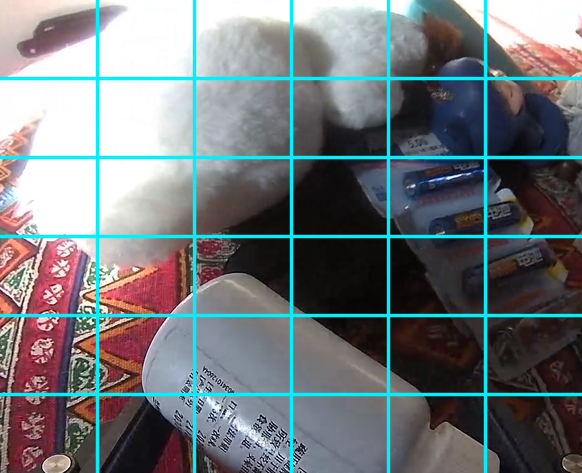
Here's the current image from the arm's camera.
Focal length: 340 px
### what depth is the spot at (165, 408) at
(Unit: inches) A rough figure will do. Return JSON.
{"estimate_in": 3}

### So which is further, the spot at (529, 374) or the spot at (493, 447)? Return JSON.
{"estimate": "spot at (529, 374)"}

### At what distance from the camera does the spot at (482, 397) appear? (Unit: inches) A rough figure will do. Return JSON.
{"estimate_in": 3}

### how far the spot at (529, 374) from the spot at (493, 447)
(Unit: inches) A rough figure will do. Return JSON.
{"estimate_in": 3}

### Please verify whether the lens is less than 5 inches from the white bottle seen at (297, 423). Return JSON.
{"estimate": true}

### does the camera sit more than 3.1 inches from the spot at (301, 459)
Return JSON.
{"estimate": false}

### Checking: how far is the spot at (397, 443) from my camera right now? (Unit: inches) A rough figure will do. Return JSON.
{"estimate_in": 2}

